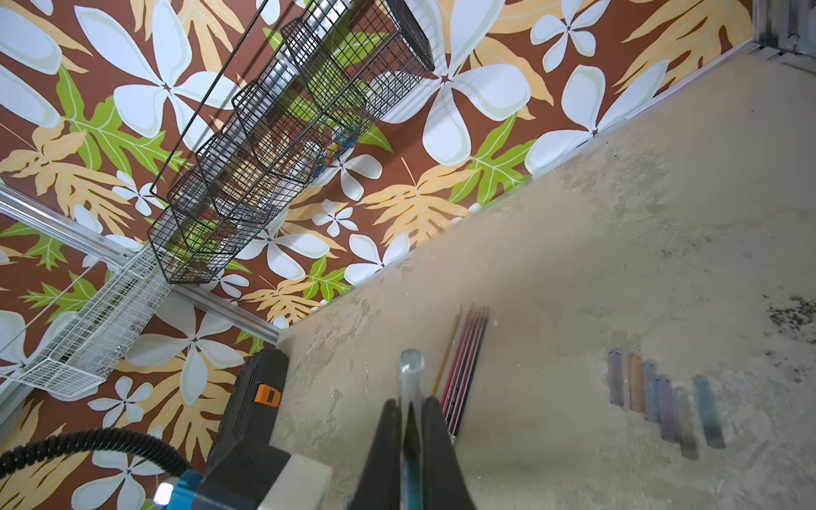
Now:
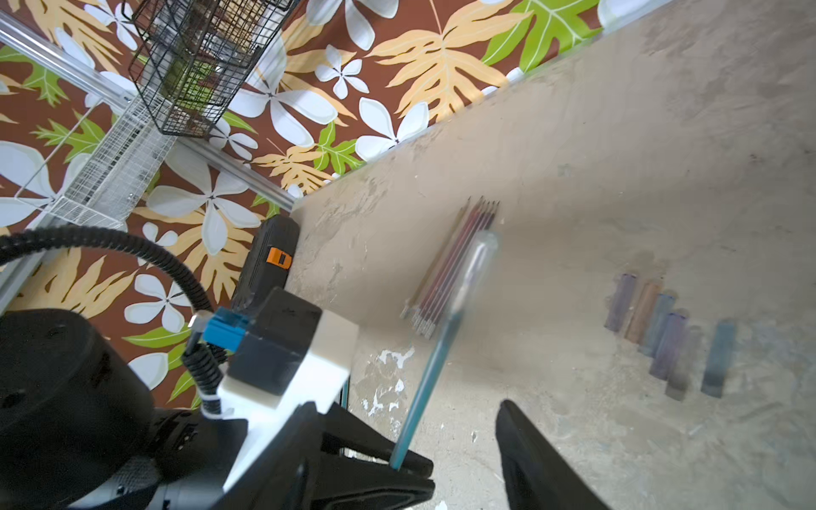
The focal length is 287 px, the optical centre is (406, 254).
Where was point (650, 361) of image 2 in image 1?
[658, 427]
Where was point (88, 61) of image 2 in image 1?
[96, 228]
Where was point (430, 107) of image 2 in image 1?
[410, 236]
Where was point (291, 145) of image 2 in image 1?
[282, 280]
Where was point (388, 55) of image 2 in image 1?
[374, 203]
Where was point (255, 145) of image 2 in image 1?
[246, 284]
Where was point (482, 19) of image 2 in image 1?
[445, 175]
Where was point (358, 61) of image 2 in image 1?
[350, 208]
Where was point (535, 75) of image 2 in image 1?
[492, 207]
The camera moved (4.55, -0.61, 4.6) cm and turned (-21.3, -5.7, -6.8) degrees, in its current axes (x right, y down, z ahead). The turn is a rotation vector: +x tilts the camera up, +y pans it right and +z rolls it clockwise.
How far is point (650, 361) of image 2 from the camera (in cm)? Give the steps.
Same point in image 1: (658, 427)
Lens distortion: small, but non-square pixels can throw off triangulation
Depth by eye ≈ 21.9 cm
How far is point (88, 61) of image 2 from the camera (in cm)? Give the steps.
Same point in image 1: (96, 228)
Lens distortion: small, but non-square pixels can throw off triangulation
Depth by eye ≈ 60.8 cm
